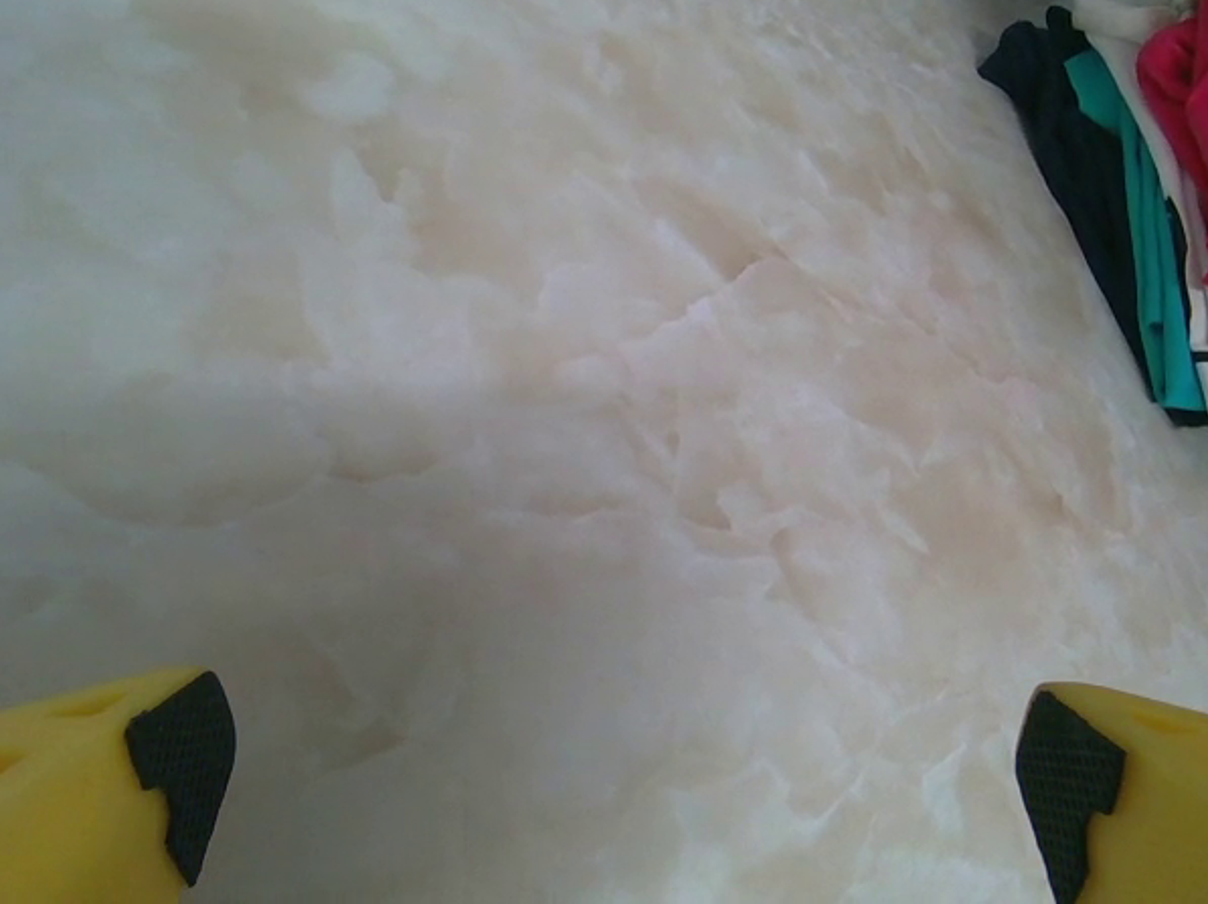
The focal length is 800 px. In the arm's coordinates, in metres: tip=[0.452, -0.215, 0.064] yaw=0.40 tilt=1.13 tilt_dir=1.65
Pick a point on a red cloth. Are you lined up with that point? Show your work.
Red cloth: at (1190, 65)
Spot straight below the gripper: (465, 772)
Error right in the picture ≈ 0.265 m
Error up in the picture ≈ 0.298 m
Picture right, in the arm's axes = (cos(yaw), sin(yaw)) = (cos(0.40), sin(0.40)) = (0.921, 0.389)
Picture up, in the arm's axes = (-sin(yaw), cos(yaw)) = (-0.389, 0.921)
Move = error right × picture right + error up × picture up = 0.265 × (0.921, 0.389) + 0.298 × (-0.389, 0.921) = (0.128, 0.378) m
Goal = tip + move = (0.452, -0.215) + (0.128, 0.378) = (0.580, 0.163) m
Distance to move = √(0.128² + 0.378²) = 0.399 m
Lined up (within 0.02 m)? 0.399 ≥ 0.02, so no
